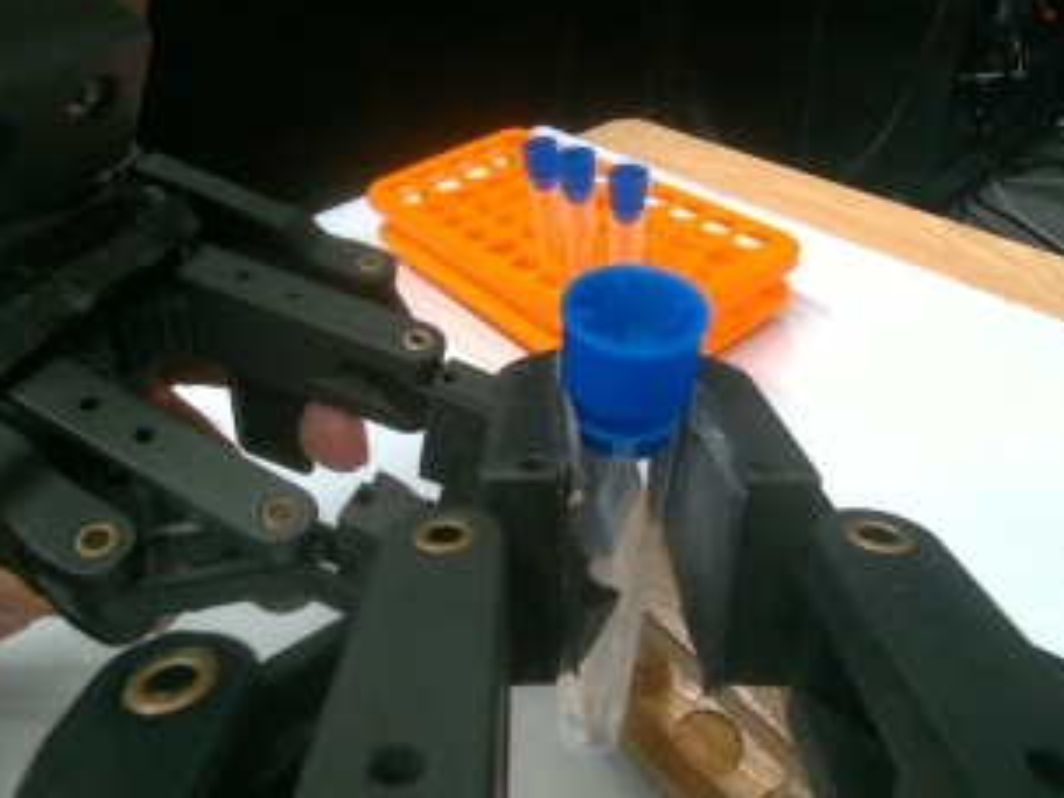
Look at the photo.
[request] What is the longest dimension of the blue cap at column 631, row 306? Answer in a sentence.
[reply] The physical length of the blue cap at column 631, row 306 comes to roughly 1.9 centimetres.
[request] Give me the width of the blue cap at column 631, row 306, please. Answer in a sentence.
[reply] For the blue cap at column 631, row 306, the width is 1.3 centimetres.
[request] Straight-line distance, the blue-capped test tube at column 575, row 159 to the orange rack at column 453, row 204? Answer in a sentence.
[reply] The actual distance between the blue-capped test tube at column 575, row 159 and the orange rack at column 453, row 204 is close to 15.3 centimetres.
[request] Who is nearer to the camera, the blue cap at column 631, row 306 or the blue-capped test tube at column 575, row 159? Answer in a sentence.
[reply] Of the blue cap at column 631, row 306 and the blue-capped test tube at column 575, row 159, the camera is closer to the blue cap.
